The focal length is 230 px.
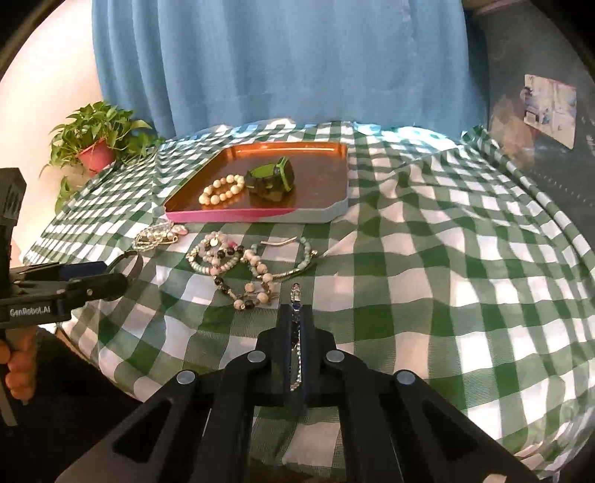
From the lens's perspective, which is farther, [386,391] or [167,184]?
[167,184]

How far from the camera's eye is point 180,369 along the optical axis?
0.423 feet

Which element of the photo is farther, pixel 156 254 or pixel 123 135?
pixel 123 135

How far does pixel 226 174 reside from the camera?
366mm

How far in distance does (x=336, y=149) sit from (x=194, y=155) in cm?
33.5

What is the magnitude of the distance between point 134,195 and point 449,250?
1.721ft

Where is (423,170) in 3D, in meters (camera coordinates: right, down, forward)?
(0.203, -0.132, 0.311)

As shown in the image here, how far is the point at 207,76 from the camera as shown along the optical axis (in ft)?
1.639

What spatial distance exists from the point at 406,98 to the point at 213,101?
1.797 ft

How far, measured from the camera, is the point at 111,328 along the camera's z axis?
15.4 cm

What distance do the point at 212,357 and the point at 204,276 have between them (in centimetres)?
8.3

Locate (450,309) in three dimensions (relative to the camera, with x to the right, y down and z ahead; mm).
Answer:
(118, 44, 143)

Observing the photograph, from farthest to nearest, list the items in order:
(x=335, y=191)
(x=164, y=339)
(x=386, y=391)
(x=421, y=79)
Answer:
(x=421, y=79) > (x=335, y=191) > (x=164, y=339) > (x=386, y=391)

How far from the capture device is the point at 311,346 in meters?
0.085

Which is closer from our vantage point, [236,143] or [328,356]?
[328,356]

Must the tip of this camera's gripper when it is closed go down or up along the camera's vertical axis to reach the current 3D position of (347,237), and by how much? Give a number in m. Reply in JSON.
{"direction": "up", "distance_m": 0.051}

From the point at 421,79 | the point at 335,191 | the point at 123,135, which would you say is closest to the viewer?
the point at 335,191

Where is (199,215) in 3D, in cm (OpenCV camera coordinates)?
(-11.7, -4.5, 25.6)

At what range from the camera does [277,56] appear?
17.14 inches

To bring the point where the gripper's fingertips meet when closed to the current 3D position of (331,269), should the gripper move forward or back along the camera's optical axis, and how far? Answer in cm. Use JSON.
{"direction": "forward", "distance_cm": 5.6}

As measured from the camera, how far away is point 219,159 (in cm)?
40.7

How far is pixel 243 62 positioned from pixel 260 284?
611 millimetres

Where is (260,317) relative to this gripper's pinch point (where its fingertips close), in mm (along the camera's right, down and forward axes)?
(-28, 11, 32)

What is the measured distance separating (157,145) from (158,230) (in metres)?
0.549

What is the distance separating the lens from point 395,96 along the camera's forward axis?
398 mm

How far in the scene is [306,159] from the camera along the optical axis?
37.7 cm

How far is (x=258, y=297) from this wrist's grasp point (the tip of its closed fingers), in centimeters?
4.7
